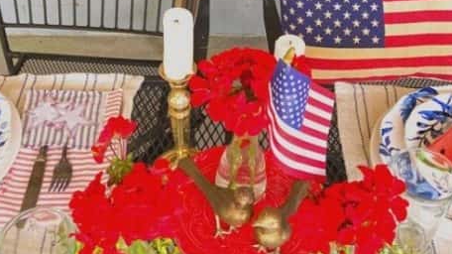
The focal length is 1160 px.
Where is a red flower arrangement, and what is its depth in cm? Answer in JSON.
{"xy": [124, 213], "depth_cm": 156.4}
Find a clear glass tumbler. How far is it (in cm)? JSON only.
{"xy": [427, 198], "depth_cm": 181.9}
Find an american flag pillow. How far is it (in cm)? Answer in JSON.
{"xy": [389, 21], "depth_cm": 245.3}
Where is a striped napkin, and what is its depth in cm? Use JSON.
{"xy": [55, 134], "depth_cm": 209.6}
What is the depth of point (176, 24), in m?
1.76
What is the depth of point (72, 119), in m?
2.13
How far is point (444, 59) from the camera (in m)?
2.47
